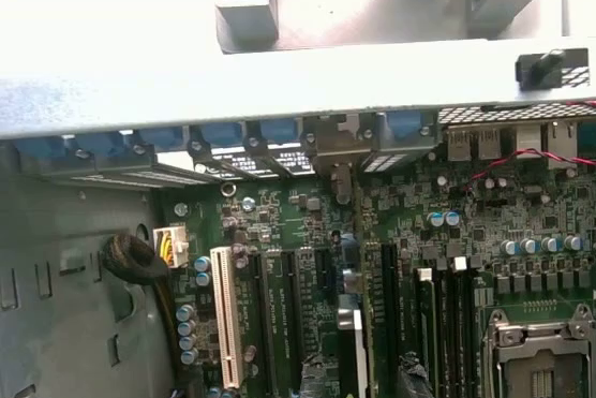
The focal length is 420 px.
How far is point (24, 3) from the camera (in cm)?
25.6
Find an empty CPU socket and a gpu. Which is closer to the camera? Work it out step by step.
Empty CPU socket: at (541, 377), depth ≈ 27.2 cm
Gpu: at (354, 397), depth ≈ 19.3 cm
Comparison: 19.3 < 27.2
Closer: gpu
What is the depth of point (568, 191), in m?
0.263
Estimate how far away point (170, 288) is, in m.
0.261
